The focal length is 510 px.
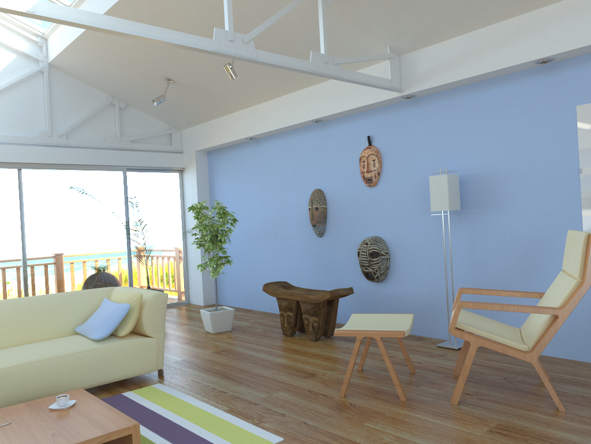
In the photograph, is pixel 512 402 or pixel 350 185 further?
pixel 350 185

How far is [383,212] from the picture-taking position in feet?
16.5

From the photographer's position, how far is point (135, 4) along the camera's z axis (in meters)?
4.72

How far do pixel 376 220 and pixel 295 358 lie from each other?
1.66 metres

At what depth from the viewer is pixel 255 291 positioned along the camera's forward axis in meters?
6.67

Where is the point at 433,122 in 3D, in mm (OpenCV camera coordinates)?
(1231, -885, 4576)

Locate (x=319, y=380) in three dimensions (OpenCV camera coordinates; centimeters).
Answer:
(17, 112, 363)

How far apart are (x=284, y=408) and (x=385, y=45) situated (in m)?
3.11

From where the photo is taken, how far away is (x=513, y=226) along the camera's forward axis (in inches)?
160

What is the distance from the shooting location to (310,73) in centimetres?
384

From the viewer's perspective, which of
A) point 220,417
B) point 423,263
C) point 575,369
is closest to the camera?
point 220,417

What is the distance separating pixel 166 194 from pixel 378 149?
3601 mm

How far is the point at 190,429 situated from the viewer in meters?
2.83

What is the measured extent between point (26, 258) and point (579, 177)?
5845mm

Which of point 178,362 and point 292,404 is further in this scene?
point 178,362

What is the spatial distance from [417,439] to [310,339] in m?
2.27

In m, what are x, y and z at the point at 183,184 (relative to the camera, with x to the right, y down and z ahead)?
(-1.65, -0.55, 7.55)

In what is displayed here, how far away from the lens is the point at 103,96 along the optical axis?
684cm

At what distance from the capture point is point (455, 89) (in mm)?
4397

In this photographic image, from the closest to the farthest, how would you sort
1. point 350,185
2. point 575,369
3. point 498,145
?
point 575,369, point 498,145, point 350,185

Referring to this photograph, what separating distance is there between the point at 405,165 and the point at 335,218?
3.46 ft

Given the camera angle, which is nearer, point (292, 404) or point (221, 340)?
point (292, 404)

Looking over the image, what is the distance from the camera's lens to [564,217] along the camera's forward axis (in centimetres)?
378
